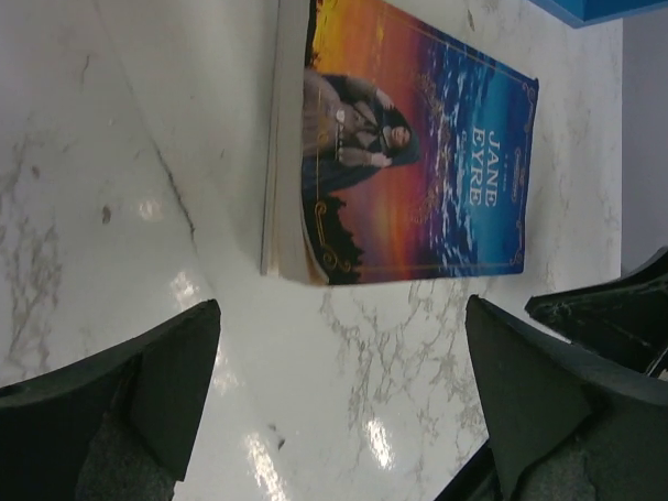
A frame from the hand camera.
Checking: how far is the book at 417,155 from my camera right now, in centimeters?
Roughly 24.5 cm from the viewpoint.
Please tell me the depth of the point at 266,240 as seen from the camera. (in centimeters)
About 22.5 cm from the camera.
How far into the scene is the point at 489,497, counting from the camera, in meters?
About 0.417 m from the camera.
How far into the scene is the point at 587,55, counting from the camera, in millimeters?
416 mm or so.
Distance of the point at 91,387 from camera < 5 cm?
No.
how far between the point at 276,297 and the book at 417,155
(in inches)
4.4 in or so.
